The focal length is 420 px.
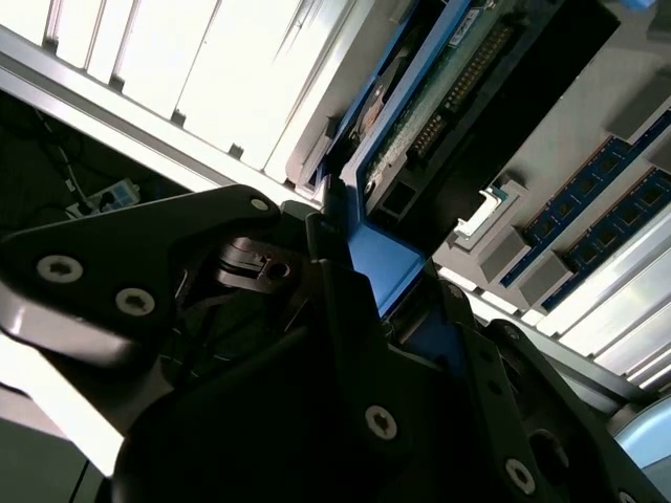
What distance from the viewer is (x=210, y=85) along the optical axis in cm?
24.5

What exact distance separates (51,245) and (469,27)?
12.1 centimetres

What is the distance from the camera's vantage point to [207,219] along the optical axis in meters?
0.095

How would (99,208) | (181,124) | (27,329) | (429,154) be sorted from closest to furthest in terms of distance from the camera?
(27,329) → (429,154) → (181,124) → (99,208)

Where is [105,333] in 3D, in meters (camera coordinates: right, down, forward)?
(-0.034, 0.013, 0.062)

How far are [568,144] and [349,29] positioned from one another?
144 millimetres

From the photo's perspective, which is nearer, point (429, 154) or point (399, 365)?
point (399, 365)

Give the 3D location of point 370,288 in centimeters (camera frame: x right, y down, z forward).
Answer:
(0.8, 0.9, 9.5)

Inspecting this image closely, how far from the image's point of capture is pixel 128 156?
0.267m

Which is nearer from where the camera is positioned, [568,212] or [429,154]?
[429,154]

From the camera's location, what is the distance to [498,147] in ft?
0.327

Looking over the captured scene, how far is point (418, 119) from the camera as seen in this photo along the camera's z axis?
0.123 meters

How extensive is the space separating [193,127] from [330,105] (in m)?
0.087

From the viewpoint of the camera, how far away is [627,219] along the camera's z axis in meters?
0.249

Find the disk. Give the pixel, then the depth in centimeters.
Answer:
(435, 100), 11.7 centimeters

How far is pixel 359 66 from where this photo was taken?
0.234 m

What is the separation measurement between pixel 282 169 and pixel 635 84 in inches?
8.21

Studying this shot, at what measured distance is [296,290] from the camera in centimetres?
11.0
